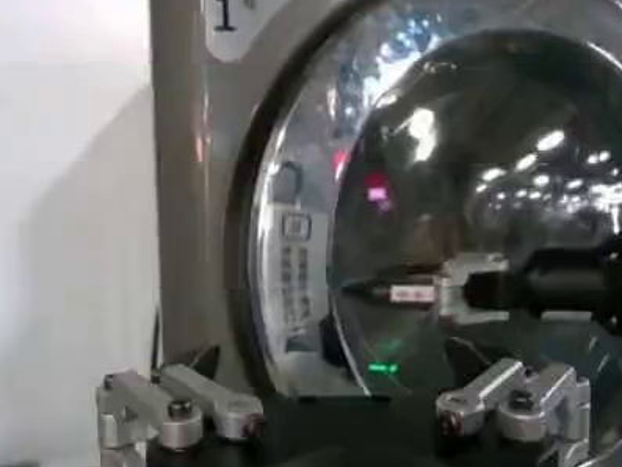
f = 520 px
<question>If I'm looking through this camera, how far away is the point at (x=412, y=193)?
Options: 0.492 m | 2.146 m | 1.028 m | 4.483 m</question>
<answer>0.492 m</answer>
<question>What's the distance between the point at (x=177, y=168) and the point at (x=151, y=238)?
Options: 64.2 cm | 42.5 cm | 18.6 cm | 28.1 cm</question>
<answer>64.2 cm</answer>
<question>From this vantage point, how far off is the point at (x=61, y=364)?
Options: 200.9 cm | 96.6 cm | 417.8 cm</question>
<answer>96.6 cm</answer>
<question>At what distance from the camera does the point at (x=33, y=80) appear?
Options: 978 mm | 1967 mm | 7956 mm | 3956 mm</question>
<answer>978 mm</answer>
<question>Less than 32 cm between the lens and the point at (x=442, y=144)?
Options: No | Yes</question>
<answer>No</answer>
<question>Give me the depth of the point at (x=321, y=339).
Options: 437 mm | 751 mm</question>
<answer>437 mm</answer>
